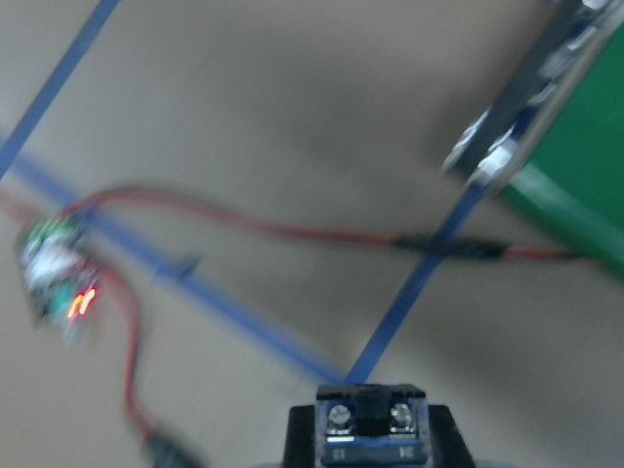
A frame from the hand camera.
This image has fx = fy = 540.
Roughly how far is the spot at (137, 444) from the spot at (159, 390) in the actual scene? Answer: Around 32 mm
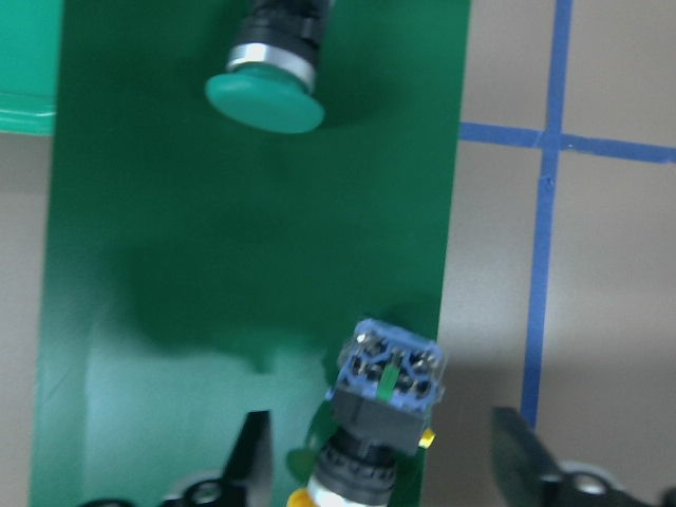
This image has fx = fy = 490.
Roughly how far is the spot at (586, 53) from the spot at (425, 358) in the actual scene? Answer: Around 208 mm
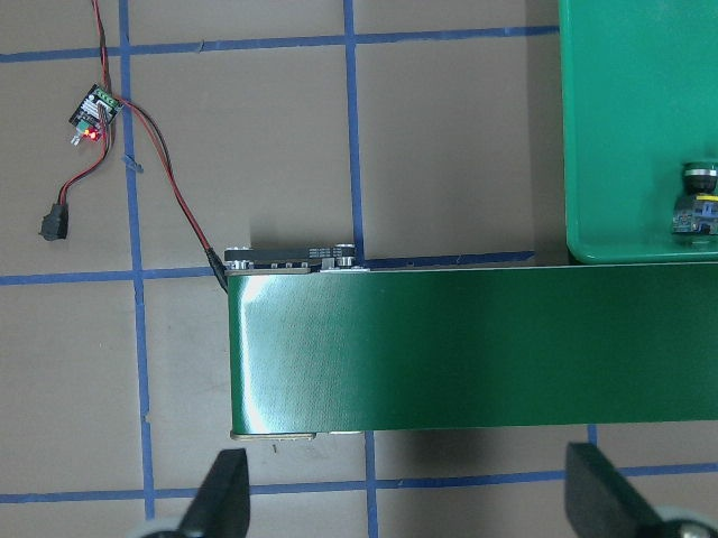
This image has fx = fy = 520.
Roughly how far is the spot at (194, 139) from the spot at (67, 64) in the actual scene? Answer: Around 158 mm
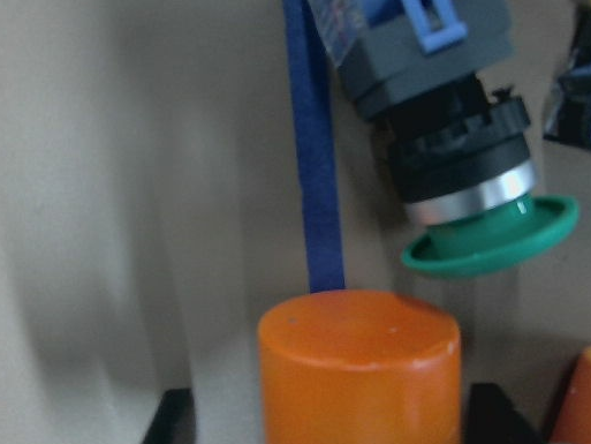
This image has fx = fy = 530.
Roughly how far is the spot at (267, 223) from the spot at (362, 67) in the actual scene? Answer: Around 52 mm
